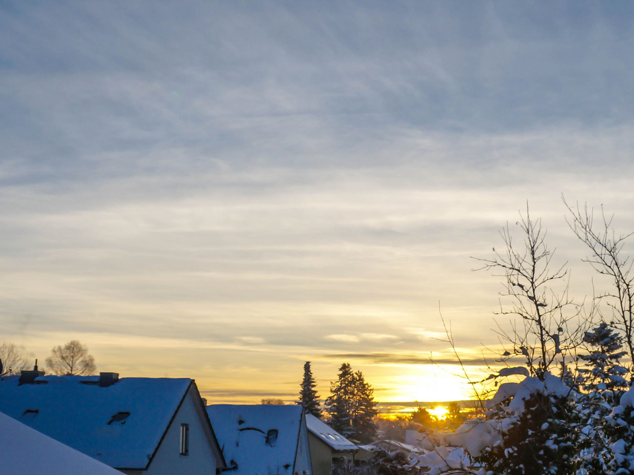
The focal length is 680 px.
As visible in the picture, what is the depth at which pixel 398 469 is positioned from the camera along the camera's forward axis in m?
38.9

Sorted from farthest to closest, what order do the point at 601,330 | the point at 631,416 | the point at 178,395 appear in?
the point at 178,395
the point at 601,330
the point at 631,416

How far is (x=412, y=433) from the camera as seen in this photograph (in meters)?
13.8

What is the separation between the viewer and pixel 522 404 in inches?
411

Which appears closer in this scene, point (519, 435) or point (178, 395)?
point (519, 435)

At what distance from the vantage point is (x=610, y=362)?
16.3 meters

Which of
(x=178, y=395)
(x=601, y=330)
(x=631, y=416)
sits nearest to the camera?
(x=631, y=416)

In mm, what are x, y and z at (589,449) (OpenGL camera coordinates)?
(4499, -3503, -11150)

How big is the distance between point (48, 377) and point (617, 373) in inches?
1127

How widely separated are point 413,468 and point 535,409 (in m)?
2.13

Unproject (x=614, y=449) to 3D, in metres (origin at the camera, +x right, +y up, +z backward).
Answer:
(4.40, -3.13, -9.97)

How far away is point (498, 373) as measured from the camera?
10.6m

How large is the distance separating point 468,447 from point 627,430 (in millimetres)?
2355

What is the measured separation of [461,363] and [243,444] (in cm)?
3459

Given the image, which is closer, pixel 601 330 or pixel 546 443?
pixel 546 443

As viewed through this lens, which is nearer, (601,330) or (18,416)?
(601,330)

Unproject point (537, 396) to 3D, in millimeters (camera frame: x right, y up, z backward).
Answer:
(3367, -2428, -10336)

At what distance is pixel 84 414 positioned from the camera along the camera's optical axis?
2870cm

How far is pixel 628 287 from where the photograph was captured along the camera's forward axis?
10.9 m

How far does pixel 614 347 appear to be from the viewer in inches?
486

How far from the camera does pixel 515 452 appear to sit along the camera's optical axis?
10.3 m

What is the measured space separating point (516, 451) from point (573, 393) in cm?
157

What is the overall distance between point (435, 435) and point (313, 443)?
154ft
